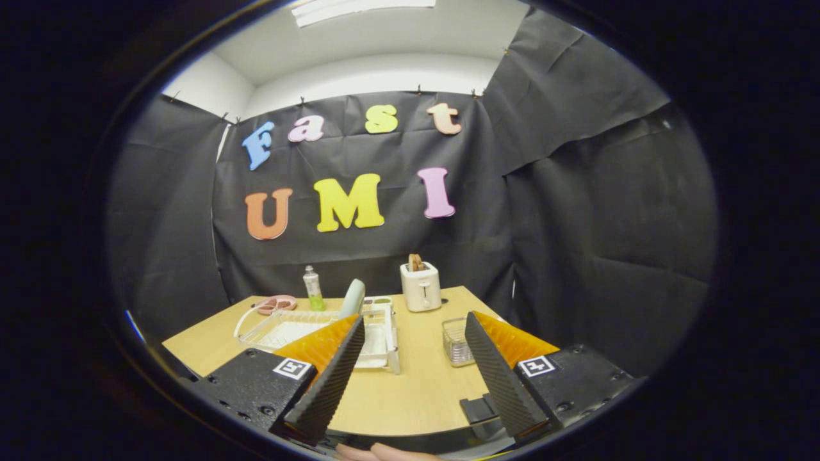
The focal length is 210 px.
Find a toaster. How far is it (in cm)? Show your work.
Position in the image: (421, 286)
Edge pixels: (402, 288), (438, 284)
Span in the image = sqrt((438 - 402)^2 + (288 - 284)^2) = 36 px
Real span: about 12.5 cm
Distance from the camera = focal length * real span / span in the image = 210 * 12.5 / 36 = 72.9 cm
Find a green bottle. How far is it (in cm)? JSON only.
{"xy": [314, 289], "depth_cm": 70.6}
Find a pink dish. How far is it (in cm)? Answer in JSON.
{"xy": [277, 303], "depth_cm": 71.4}
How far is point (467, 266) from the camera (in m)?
1.07
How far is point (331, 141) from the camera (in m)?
0.98
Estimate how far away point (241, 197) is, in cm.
85.9
